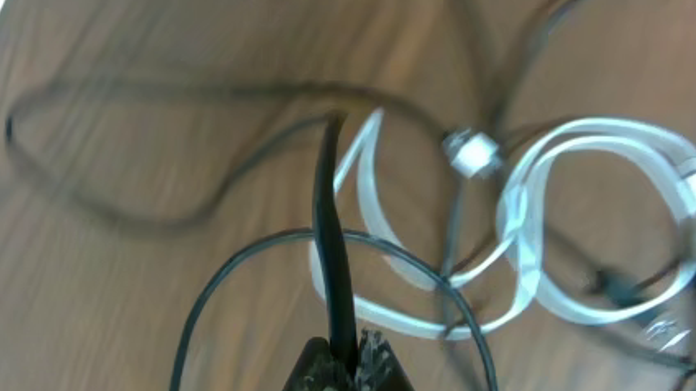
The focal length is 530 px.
**Between the surface at <402, 294> and the surface at <475, 40>, what's the distance? Roughly is fine. Reply in plain English.**
approx 15 cm

**Between the surface at <363, 232> and the surface at <30, 32>, what's the distance? Roughly is fine. Reply in plain English.**
approx 33 cm

**Between the surface at <186, 373> and the surface at <417, 303>, what's the distance? Roughly is fine. Reply in plain English.**
approx 16 cm

**I need to know: is the surface at <402, 294> over 20 cm from the camera? (yes/no)**
yes

**Please tell me the depth of the surface at <30, 32> as seen from the camera. Roughly is fine. Reply in plain English.**
43 cm or so.

**How far away from the viewer does the surface at <417, 303> sit? Roughly is fine. Reply in plain English.**
31 cm or so.

**How much distance separates the camera from the surface at <475, 40>? Roughly is fine. Reply in plain English.**
The depth is 31 cm.

